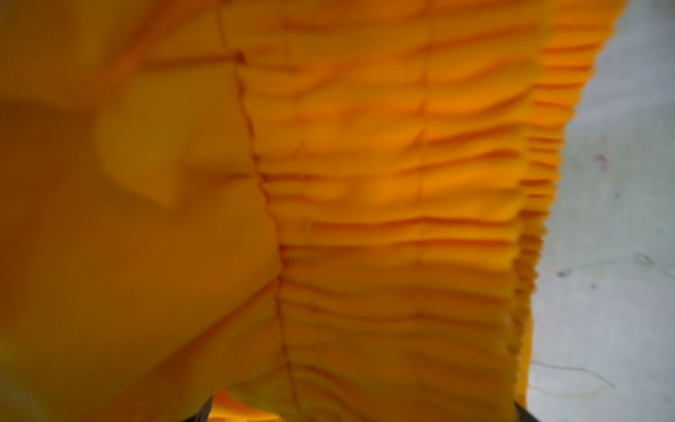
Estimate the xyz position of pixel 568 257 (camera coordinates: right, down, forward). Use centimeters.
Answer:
(8.2, 0.9, 8.0)

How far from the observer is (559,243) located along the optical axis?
0.080 m

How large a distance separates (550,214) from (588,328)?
43 mm

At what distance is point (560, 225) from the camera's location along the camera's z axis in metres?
0.078

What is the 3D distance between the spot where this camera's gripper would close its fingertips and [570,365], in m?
0.093

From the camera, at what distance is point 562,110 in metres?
0.073

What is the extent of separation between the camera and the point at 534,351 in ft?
0.296

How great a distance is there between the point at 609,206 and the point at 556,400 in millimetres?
73

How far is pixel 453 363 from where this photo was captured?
0.228 ft

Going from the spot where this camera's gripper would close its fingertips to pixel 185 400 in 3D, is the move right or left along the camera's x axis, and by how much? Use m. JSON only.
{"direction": "left", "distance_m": 0.042}

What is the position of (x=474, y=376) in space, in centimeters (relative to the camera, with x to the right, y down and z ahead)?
(4.1, 3.9, 6.7)

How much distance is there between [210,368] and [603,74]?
13.8 cm

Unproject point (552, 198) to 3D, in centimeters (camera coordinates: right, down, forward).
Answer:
(7.3, -0.9, 7.7)

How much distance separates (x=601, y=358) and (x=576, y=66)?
0.095 meters

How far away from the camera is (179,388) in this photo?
0.219 ft

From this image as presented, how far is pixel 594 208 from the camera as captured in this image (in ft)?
0.248

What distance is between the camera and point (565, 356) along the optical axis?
0.292 feet

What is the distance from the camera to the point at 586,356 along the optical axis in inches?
3.45

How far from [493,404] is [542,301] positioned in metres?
0.041

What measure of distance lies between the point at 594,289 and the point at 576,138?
0.162 ft

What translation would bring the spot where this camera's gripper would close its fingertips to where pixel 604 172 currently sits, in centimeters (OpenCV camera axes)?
(8.5, -6.7, -2.2)
